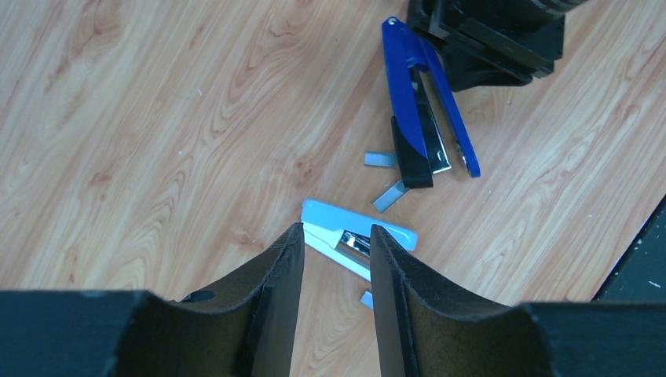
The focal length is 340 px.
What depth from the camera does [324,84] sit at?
323 millimetres

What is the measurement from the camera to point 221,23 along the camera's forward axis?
340 mm

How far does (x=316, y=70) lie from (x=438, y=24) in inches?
6.43

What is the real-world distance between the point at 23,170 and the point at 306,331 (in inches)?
14.28

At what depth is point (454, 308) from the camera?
0.215 feet

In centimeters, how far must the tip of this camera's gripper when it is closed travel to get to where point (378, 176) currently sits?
17.2

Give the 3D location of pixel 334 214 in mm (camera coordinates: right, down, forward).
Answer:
(-4, 20, 292)

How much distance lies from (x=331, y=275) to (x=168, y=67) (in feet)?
0.883

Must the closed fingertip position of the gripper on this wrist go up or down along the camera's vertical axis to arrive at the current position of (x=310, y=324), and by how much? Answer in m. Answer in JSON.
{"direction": "down", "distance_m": 0.110}

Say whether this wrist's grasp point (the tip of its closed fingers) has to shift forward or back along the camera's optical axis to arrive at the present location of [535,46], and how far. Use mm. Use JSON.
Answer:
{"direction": "forward", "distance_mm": 45}

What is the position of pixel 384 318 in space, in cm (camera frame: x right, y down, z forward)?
(1.3, 3.7, 9.8)

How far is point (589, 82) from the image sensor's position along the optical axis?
0.286 meters

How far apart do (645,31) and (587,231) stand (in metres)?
0.173

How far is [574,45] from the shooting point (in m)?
0.288

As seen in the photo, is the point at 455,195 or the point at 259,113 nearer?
the point at 455,195

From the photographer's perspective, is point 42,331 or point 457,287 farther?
point 457,287

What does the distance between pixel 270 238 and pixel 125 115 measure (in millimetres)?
205

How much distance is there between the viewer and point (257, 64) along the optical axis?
1.093 feet

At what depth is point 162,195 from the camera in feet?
1.146

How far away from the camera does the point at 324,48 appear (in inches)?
12.71

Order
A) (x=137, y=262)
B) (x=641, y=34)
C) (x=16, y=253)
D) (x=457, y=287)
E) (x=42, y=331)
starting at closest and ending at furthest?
(x=42, y=331) → (x=457, y=287) → (x=641, y=34) → (x=137, y=262) → (x=16, y=253)

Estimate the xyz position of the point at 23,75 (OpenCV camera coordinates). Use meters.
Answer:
(-0.354, -0.130, 0.377)

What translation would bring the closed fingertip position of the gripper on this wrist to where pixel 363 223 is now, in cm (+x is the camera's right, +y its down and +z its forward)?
(2.2, 0.9, 13.8)

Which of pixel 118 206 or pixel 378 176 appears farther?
pixel 118 206

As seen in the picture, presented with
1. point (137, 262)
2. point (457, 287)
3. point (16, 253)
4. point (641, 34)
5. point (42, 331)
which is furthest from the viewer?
point (16, 253)

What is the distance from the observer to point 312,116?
12.78 inches

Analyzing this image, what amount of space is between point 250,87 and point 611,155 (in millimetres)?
330
